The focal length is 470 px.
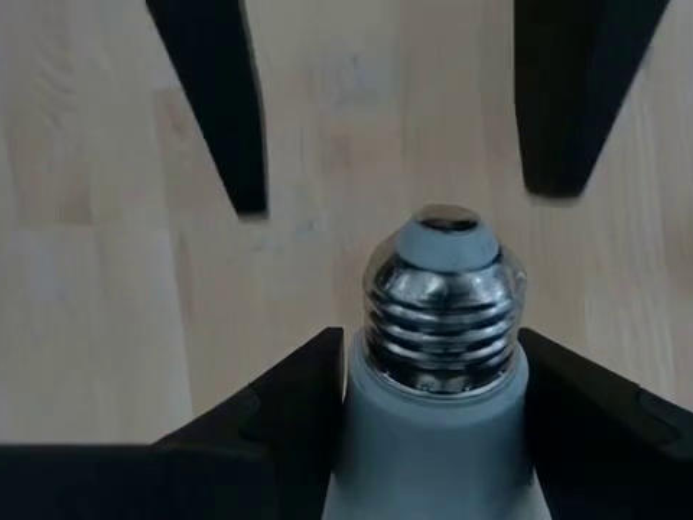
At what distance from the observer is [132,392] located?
10.31 inches

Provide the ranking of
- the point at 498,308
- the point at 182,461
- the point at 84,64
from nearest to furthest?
1. the point at 182,461
2. the point at 498,308
3. the point at 84,64

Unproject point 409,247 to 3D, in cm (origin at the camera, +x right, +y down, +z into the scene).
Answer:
(1.0, -0.2, 7.1)

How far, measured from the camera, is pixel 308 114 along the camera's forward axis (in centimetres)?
24.2

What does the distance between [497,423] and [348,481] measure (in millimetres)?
29

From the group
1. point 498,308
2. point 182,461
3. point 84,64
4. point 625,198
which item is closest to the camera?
point 182,461

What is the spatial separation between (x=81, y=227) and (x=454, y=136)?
0.20m

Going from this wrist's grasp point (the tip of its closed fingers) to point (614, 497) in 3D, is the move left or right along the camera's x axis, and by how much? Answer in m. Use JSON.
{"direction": "right", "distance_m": 0.018}

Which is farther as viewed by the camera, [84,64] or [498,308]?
[84,64]

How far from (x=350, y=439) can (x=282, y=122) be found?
19.4cm

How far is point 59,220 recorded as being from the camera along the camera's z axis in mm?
261

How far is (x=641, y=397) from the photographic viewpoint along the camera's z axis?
0.07 metres

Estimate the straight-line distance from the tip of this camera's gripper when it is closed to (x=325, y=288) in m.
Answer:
0.14

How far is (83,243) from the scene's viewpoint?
26.1cm

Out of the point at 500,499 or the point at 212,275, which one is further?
the point at 212,275

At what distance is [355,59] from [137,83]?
0.12 meters

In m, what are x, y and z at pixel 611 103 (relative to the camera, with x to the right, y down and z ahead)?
(0.035, -0.021, 0.059)

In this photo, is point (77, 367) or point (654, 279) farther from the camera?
point (77, 367)

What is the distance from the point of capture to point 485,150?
23.3cm

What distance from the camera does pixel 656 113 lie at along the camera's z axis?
22.2 cm

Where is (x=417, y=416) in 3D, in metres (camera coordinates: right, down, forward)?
(0.011, 0.025, 0.074)

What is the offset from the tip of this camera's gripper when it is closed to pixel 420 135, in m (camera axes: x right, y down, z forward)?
(0.020, -0.082, 0.128)

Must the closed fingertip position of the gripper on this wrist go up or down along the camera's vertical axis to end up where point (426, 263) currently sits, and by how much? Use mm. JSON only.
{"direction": "up", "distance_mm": 18}

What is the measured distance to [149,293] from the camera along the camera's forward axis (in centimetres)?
25.8

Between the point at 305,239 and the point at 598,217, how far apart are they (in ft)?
0.49

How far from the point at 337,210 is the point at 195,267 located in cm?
8.1

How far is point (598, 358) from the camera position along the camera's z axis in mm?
232
